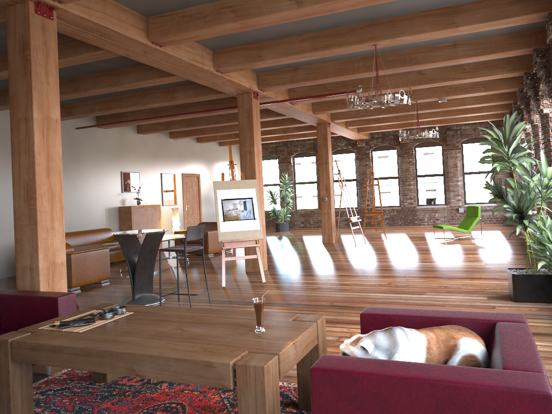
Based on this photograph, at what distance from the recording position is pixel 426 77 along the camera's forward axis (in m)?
8.46

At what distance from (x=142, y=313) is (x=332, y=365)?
1.70 meters

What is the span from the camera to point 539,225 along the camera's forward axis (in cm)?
543

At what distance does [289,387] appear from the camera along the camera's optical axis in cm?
317

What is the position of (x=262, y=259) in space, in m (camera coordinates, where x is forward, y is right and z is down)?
(8.20, -0.23, 1.27)

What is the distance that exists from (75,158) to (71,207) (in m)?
1.11

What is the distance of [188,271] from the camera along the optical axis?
8.66 metres

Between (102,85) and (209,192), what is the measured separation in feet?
28.4

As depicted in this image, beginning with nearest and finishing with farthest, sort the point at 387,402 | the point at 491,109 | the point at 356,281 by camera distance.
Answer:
1. the point at 387,402
2. the point at 356,281
3. the point at 491,109

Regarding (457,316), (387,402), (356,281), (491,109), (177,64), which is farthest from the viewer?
(491,109)

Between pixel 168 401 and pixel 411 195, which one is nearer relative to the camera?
pixel 168 401

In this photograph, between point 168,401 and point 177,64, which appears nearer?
point 168,401

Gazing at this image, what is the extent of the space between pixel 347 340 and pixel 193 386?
1.43 m

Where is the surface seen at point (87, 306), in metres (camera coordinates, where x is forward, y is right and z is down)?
(6.10, -2.41, 1.55)

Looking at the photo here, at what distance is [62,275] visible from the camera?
14.1 ft

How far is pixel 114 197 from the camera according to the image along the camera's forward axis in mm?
11838

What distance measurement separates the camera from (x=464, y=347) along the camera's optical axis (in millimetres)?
2225

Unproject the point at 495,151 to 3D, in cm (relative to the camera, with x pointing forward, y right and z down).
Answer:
(526, 242, -37)

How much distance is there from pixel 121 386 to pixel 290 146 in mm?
14788

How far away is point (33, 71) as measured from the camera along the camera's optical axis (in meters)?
4.12

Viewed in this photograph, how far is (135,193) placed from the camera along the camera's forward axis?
494 inches

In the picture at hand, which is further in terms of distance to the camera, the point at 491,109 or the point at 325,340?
the point at 491,109

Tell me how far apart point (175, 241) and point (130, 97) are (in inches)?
147
